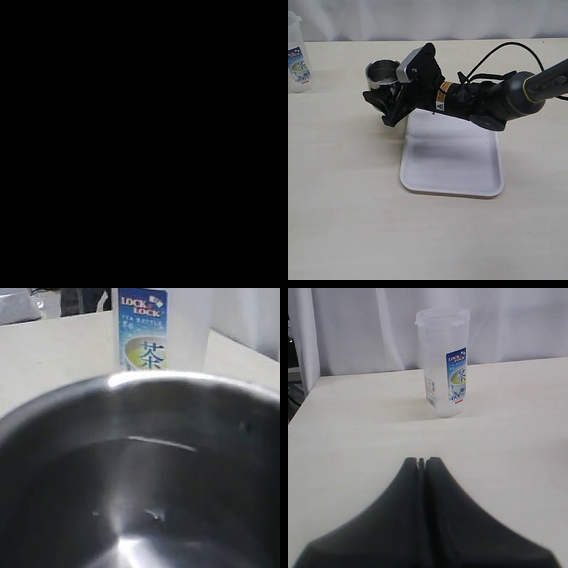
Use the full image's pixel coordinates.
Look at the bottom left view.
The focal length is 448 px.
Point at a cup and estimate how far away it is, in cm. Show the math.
Location: (165, 300)
Edge pixels: (113, 298), (211, 298)
Size in the image = 211 − 113 = 98 px
Physical size ≈ 7.1 cm
Depth = focal length × physical size ÷ size in the image = 448 × 7.1 ÷ 98 = 32.5 cm
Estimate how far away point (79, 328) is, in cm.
60.3
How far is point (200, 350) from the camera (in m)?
0.349
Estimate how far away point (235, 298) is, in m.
0.562
